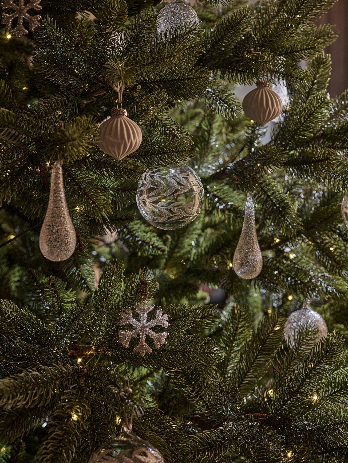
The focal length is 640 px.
1. Okay, and how long is the frosted white ornament at (x=248, y=246)? A rough figure will do.
0.12 m
2. Tell me if the clear glass ball ornament at (x=170, y=196) would slide into a 0.05 m opening without touching the sides. (Y/N)
N
3. Would the glitter snowflake ornament at (x=143, y=328) go between two walls 0.1 m apart? (Y/N)
Y
4. what's the real distance the frosted white ornament at (x=248, y=246) to the clear glass ball ornament at (x=170, y=196)
A rough figure will do.
0.16 m
